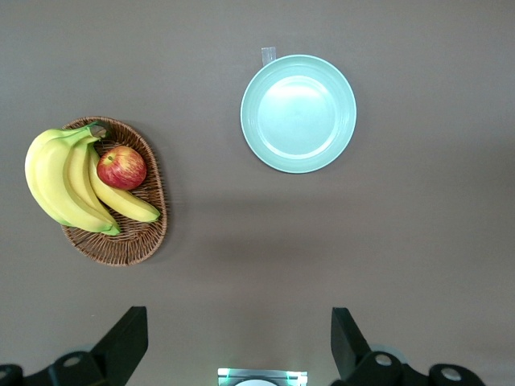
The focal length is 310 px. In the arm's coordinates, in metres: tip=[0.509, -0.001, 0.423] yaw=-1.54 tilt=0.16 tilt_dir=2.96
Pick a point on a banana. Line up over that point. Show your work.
Banana: at (49, 176)
Going straight down, the gripper lands at: (262, 173)
Error right in the image ≈ -0.317 m
Error up in the image ≈ 0.022 m
Image right, in the arm's axes = (cos(yaw), sin(yaw)) = (cos(-1.54), sin(-1.54)) = (0.031, -1.000)
Image up, in the arm's axes = (-sin(yaw), cos(yaw)) = (1.000, 0.031)
Move = error right · image right + error up · image up = -0.317 · (0.031, -1.000) + 0.022 · (1.000, 0.031) = (0.012, 0.318) m
New position = tip + move = (0.509, -0.001) + (0.012, 0.318) = (0.521, 0.317) m
Distance to move = √(0.012² + 0.318²) = 0.318 m
Lined up before moving (within 0.02 m)? 0.318 ≥ 0.02, so no
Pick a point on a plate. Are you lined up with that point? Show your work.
Plate: at (298, 114)
Going straight down, the gripper lands at: (262, 173)
Error right in the image ≈ 0.065 m
Error up in the image ≈ 0.104 m
Image right, in the arm's axes = (cos(yaw), sin(yaw)) = (cos(-1.54), sin(-1.54)) = (0.031, -1.000)
Image up, in the arm's axes = (-sin(yaw), cos(yaw)) = (1.000, 0.031)
Move = error right · image right + error up · image up = 0.065 · (0.031, -1.000) + 0.104 · (1.000, 0.031) = (0.106, -0.062) m
New position = tip + move = (0.509, -0.001) + (0.106, -0.062) = (0.615, -0.063) m
Distance to move = √(0.106² + (-0.062)²) = 0.123 m
Lined up (within 0.02 m)? 0.123 ≥ 0.02, so no
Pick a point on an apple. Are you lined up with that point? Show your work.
Apple: at (122, 166)
Going straight down, the gripper lands at: (262, 173)
Error right in the image ≈ -0.225 m
Error up in the image ≈ 0.027 m
Image right, in the arm's axes = (cos(yaw), sin(yaw)) = (cos(-1.54), sin(-1.54)) = (0.031, -1.000)
Image up, in the arm's axes = (-sin(yaw), cos(yaw)) = (1.000, 0.031)
Move = error right · image right + error up · image up = -0.225 · (0.031, -1.000) + 0.027 · (1.000, 0.031) = (0.020, 0.226) m
New position = tip + move = (0.509, -0.001) + (0.020, 0.226) = (0.529, 0.225) m
Distance to move = √(0.020² + 0.226²) = 0.227 m
Lined up (within 0.02 m)? 0.227 ≥ 0.02, so no
